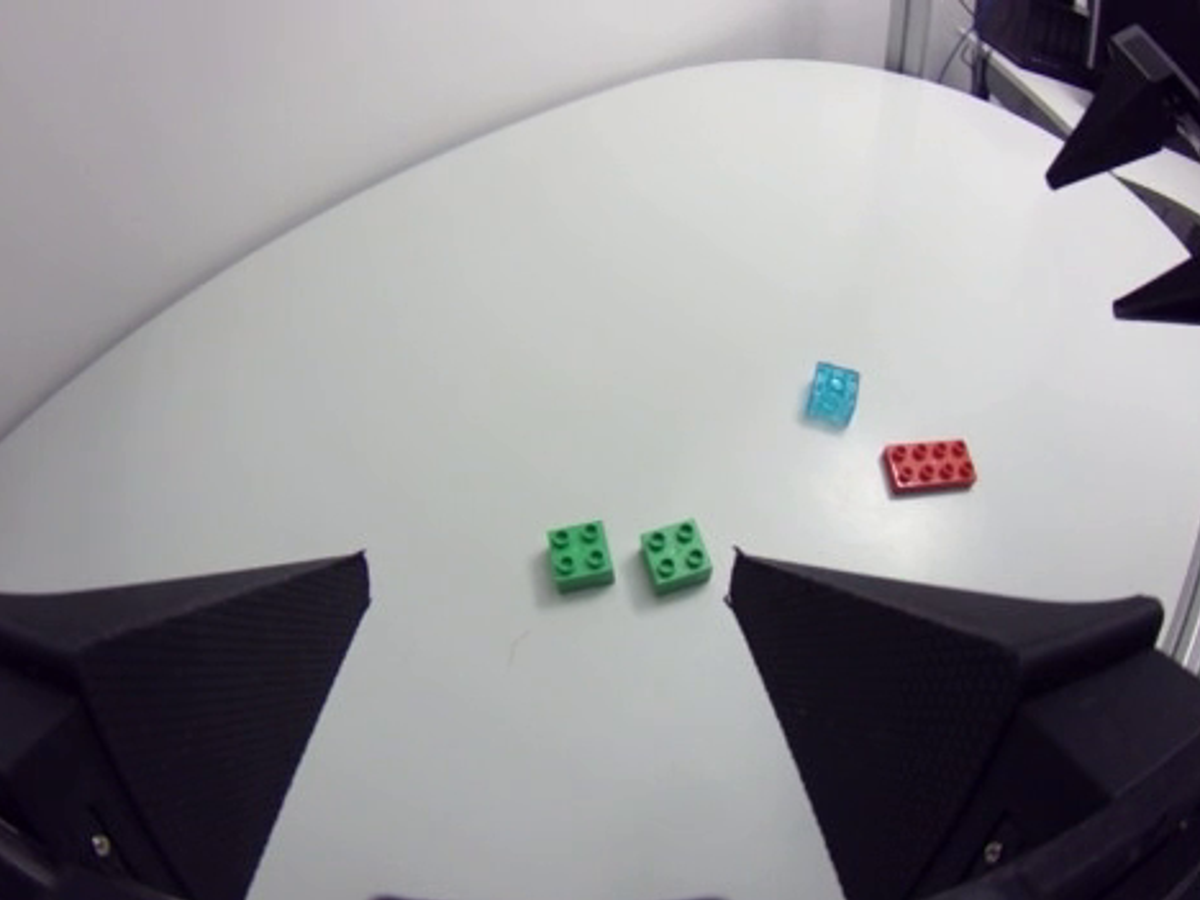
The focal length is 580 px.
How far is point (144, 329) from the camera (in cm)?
56.3
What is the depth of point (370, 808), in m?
0.25
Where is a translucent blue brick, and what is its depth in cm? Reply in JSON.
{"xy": [832, 406], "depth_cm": 34.2}
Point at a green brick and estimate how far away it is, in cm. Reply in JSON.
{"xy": [580, 555], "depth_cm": 30.5}
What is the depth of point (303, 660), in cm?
8.3
